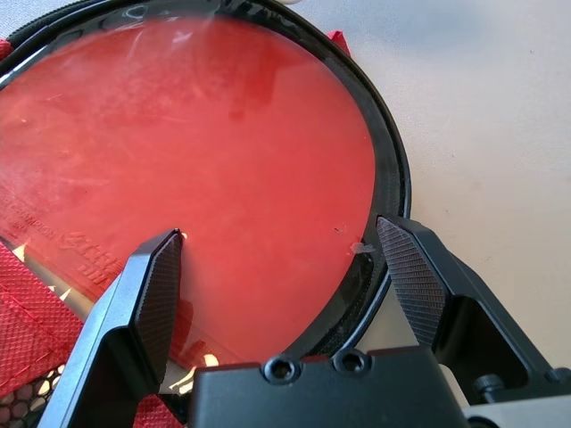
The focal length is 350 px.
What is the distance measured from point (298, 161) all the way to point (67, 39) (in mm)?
116

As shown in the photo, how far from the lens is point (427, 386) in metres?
0.06

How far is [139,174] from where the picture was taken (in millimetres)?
140

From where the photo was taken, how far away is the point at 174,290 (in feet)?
0.36

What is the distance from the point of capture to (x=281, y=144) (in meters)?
0.15

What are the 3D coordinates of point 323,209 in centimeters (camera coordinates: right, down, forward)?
(1.8, -0.2, 14.6)

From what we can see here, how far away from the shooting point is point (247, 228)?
13.7 centimetres

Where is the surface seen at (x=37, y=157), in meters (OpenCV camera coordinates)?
(-0.096, -0.022, 0.137)

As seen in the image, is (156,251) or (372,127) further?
(372,127)

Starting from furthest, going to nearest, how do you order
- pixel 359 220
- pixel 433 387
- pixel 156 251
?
pixel 359 220, pixel 156 251, pixel 433 387

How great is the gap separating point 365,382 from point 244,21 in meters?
0.18

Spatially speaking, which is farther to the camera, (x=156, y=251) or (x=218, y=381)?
(x=156, y=251)

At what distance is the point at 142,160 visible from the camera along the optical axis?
0.14 m

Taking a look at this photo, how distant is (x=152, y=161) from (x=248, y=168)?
0.04 meters

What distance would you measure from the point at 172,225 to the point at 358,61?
149 mm

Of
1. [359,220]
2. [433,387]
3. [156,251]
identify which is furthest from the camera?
[359,220]

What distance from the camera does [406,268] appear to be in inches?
4.14

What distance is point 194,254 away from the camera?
0.426 feet

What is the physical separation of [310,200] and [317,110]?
0.157ft

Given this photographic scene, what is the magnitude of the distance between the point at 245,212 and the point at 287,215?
1.7 cm

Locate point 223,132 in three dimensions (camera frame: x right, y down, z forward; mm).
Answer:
(-25, -35, 152)

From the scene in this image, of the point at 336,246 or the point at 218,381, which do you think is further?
the point at 336,246

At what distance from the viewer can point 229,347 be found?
0.12 meters
